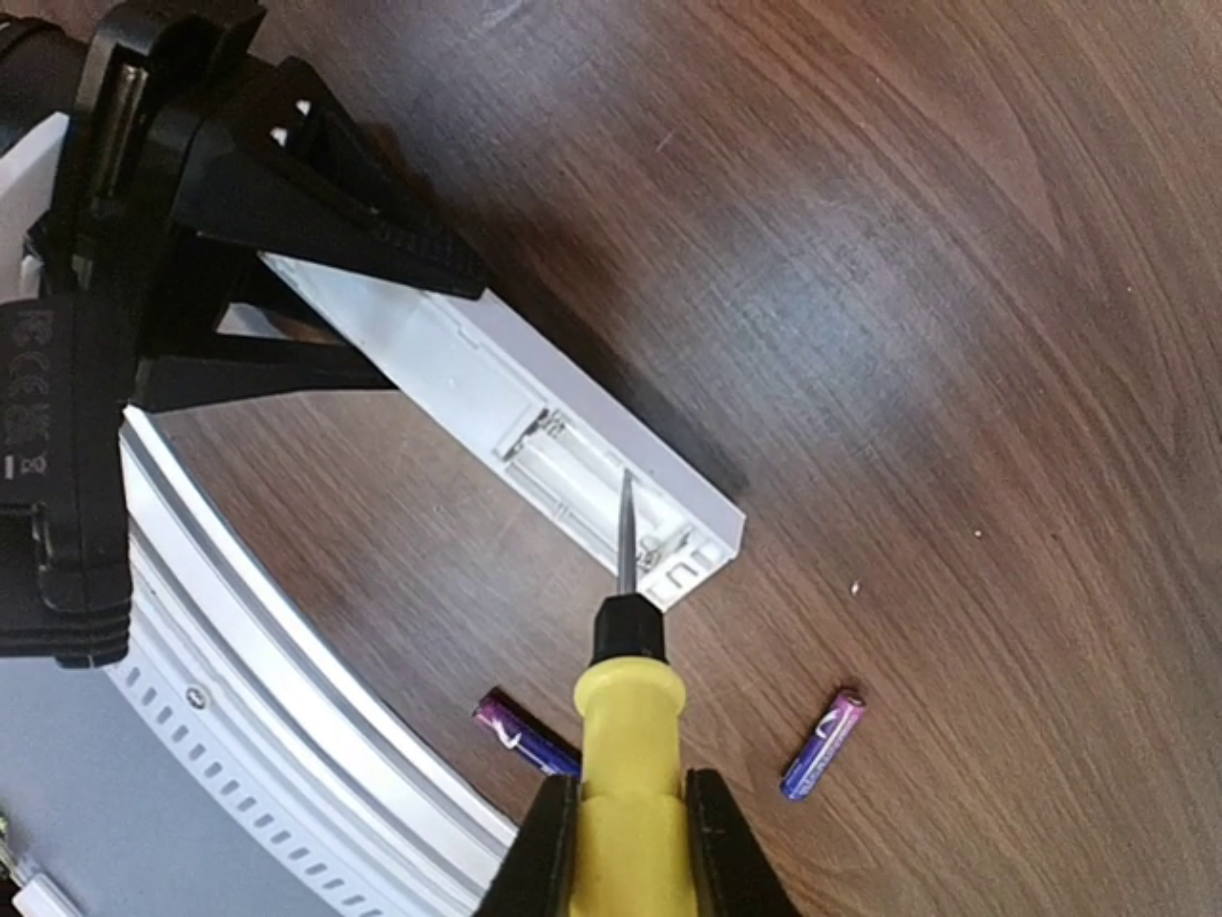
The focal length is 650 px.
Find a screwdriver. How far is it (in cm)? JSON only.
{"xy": [631, 860], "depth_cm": 6.9}
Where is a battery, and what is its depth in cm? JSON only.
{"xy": [846, 707], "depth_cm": 18.9}
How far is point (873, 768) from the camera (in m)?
0.198
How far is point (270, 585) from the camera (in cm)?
20.5
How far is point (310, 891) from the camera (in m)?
0.239
